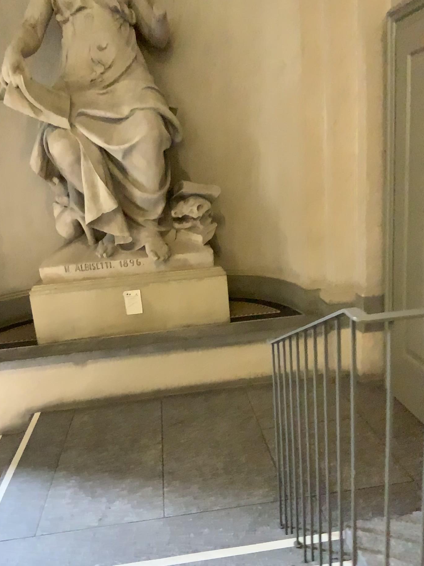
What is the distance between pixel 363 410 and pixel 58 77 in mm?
3548

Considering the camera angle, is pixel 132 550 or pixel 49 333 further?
pixel 49 333

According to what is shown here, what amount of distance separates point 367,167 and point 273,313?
154 cm

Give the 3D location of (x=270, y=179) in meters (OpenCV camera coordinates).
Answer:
(0.53, -0.94, 4.44)

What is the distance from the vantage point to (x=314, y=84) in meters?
3.85

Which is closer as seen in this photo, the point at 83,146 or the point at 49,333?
the point at 83,146

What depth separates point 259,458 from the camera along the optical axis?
3155 mm

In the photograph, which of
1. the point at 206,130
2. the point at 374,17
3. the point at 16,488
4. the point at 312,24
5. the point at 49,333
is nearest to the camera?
the point at 16,488

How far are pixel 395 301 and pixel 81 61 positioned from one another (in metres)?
3.09

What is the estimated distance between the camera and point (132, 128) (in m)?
3.67

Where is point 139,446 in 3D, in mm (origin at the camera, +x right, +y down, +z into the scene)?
(-501, 1128, 3388)

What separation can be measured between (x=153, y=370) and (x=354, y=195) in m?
2.13

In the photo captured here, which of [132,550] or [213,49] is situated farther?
[213,49]

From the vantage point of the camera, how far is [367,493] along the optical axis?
8.99 feet

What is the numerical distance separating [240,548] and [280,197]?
2971 millimetres

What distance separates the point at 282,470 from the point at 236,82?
3.47 m

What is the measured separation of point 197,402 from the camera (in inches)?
155

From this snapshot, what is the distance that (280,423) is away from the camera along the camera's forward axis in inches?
88.7

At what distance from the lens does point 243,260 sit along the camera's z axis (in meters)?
5.00

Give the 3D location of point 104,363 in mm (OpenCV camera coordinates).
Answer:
(-858, 646, 3937)

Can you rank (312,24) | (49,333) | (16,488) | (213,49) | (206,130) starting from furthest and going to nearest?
(206,130) → (213,49) → (49,333) → (312,24) → (16,488)

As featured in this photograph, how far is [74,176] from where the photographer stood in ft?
12.3

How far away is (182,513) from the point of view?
270cm
